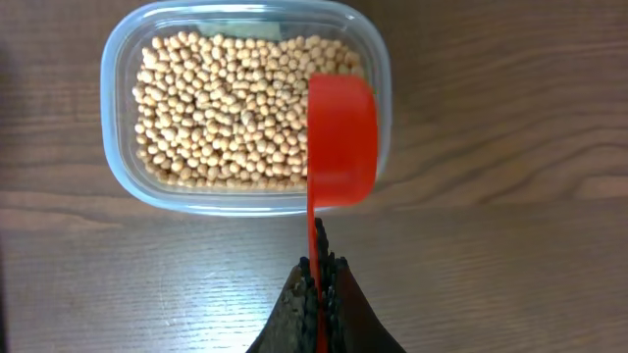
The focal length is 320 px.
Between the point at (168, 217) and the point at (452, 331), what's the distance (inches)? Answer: 9.8 in
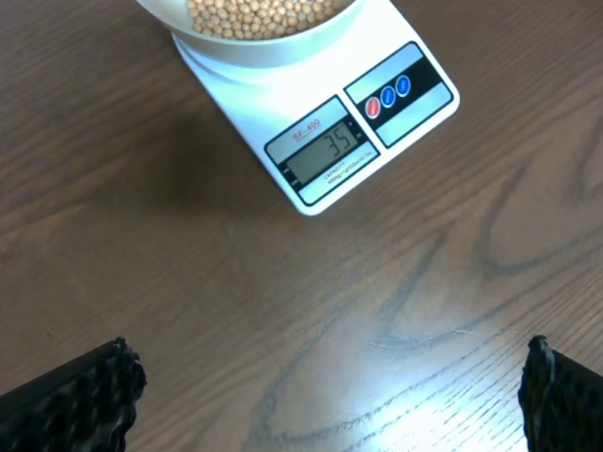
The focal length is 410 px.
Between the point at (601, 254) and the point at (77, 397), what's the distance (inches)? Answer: 13.7 in
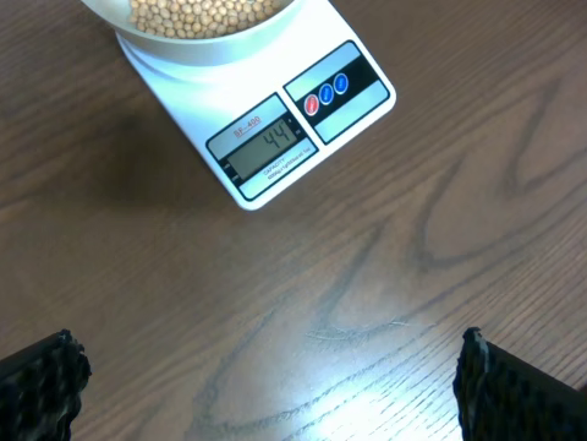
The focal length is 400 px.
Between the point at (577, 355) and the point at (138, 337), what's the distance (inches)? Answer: 13.2 in
